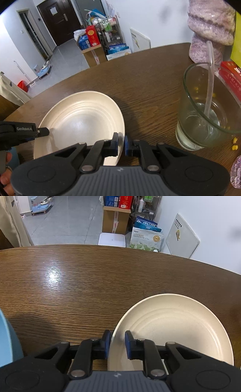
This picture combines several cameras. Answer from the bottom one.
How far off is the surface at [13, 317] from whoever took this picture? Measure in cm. 16.7
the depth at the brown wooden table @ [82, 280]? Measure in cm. 22.4
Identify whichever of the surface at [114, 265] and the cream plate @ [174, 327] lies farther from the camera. surface at [114, 265]
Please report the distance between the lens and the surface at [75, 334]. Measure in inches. 6.9
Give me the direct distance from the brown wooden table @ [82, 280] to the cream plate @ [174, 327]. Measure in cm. 16.5
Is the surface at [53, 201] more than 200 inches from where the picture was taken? no
